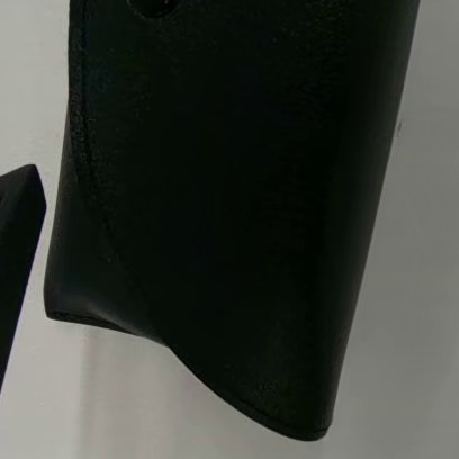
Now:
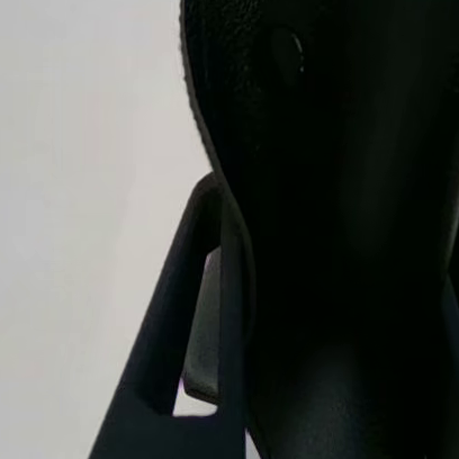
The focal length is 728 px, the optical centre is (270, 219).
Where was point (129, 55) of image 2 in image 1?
out of view
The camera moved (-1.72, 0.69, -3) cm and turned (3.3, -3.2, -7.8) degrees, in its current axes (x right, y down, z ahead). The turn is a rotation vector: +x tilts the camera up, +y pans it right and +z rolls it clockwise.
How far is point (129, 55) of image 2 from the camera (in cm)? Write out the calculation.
Same point in image 1: out of view, so can't triangulate
Depth by eye: about 20.3 cm
